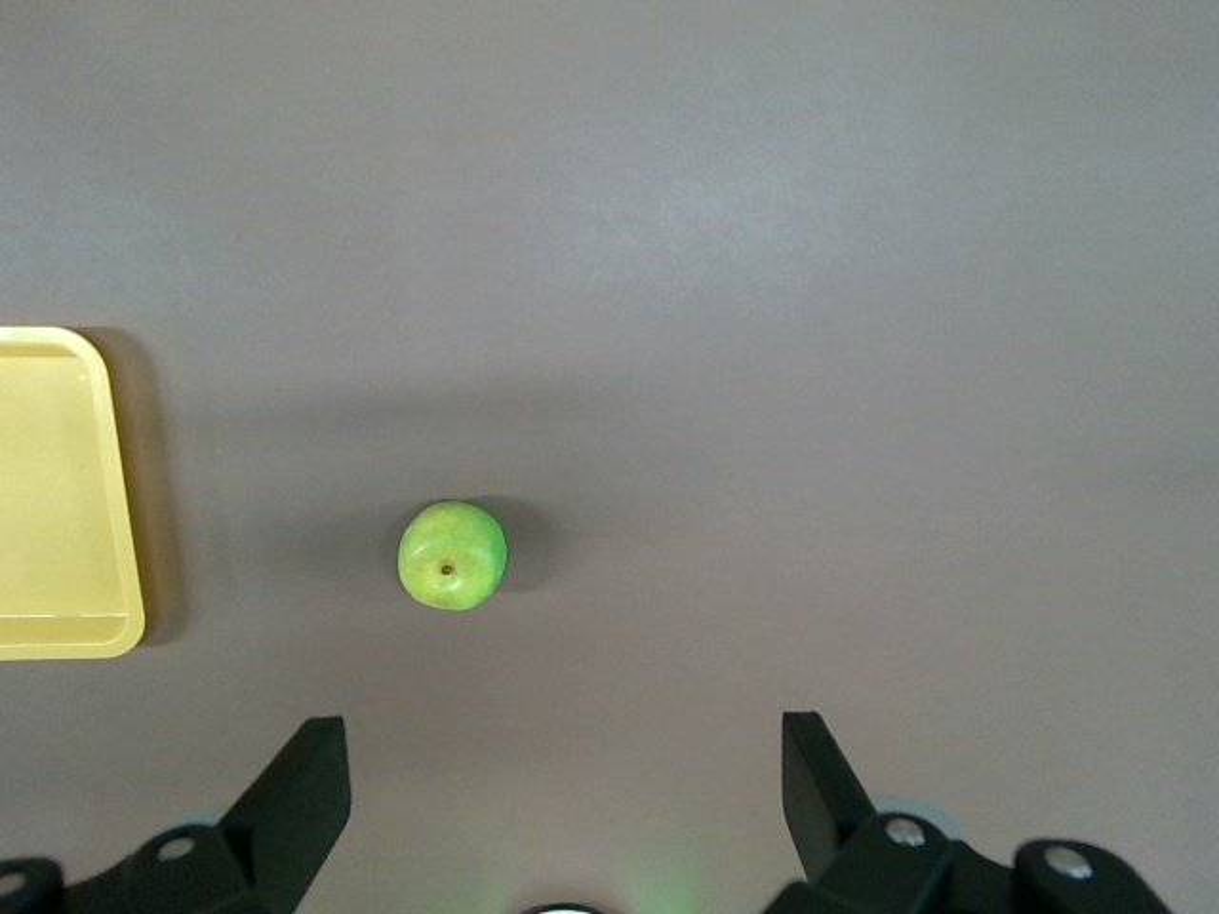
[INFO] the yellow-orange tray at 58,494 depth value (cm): 59
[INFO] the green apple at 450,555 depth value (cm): 54
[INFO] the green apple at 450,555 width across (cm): 8
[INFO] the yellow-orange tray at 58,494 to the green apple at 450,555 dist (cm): 33
